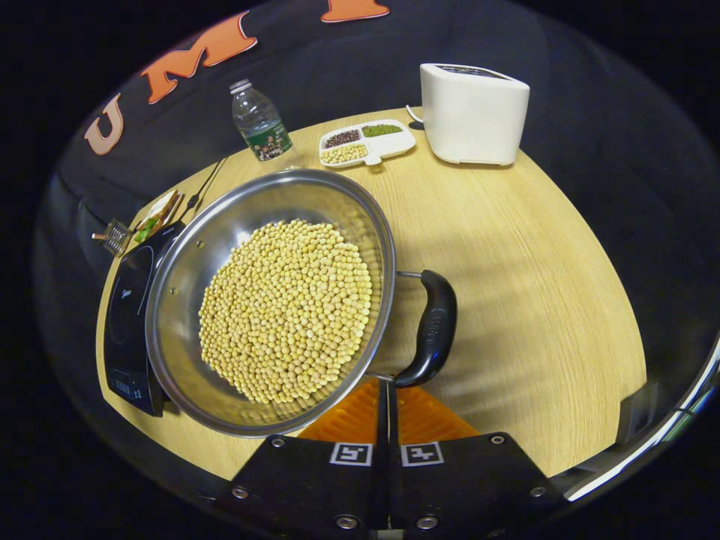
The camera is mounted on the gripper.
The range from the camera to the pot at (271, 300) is 21.7 cm.
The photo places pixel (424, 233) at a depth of 22.6 cm.
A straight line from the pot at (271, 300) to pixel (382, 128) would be 34.5 cm long.
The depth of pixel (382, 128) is 34.9 cm.
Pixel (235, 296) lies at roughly 22.8 cm from the camera.
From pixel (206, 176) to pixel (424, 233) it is 54.4 cm.
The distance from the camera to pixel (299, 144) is 41.8 cm.
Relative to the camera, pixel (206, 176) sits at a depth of 47.2 cm.
